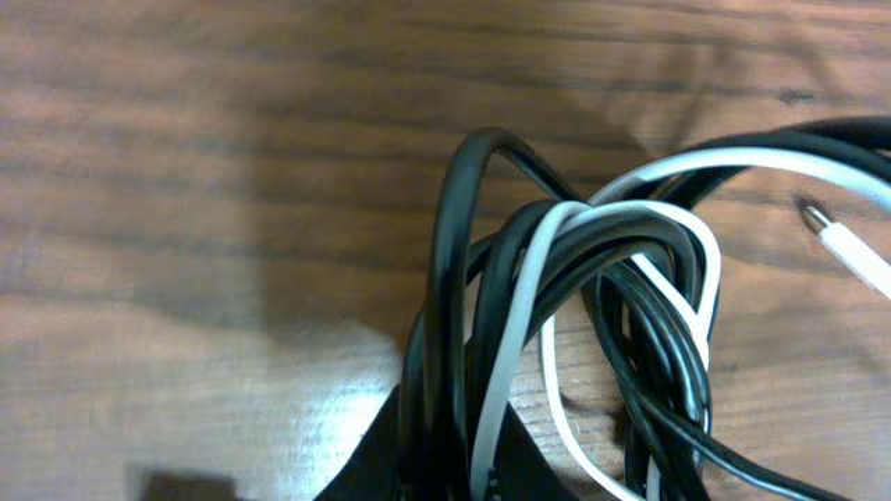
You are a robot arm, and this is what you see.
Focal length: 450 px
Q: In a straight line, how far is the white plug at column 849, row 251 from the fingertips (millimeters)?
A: 126
